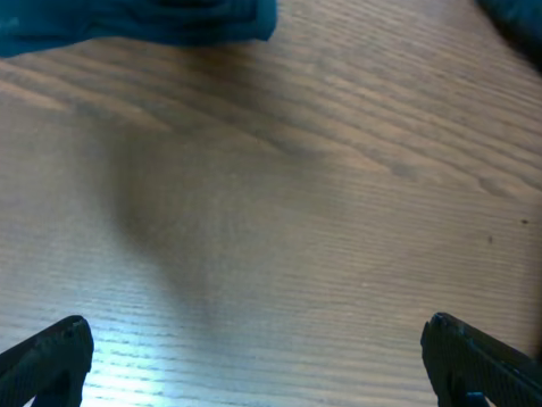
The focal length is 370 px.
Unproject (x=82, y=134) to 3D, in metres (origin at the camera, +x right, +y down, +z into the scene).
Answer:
(-0.115, -0.042, 0.221)

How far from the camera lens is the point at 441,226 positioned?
0.940 ft

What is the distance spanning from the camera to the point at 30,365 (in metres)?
0.069

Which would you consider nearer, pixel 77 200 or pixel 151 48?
pixel 77 200

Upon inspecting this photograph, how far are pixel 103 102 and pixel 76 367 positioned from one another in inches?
7.15

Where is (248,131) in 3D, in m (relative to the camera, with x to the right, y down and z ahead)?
(-0.016, -0.049, 0.250)

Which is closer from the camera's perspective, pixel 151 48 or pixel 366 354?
pixel 151 48

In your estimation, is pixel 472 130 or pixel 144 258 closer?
pixel 144 258

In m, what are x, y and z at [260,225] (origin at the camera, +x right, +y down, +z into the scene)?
(-0.007, 0.015, 0.247)

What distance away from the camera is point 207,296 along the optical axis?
233mm

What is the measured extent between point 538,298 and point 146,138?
329 millimetres

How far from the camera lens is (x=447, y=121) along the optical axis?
297 mm

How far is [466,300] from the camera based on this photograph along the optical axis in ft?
0.942

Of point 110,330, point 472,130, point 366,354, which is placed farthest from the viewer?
point 472,130

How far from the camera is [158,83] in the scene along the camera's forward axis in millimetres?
236

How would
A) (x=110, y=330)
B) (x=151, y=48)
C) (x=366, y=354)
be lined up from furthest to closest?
(x=366, y=354) → (x=151, y=48) → (x=110, y=330)

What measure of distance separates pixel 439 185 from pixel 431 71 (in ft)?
0.303

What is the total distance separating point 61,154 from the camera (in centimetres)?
21.7

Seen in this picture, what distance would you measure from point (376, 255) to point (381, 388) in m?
0.093

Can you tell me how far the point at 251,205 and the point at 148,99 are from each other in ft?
0.312

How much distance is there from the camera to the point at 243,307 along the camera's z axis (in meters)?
0.239

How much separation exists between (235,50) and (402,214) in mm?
169

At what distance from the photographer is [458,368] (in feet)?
0.263
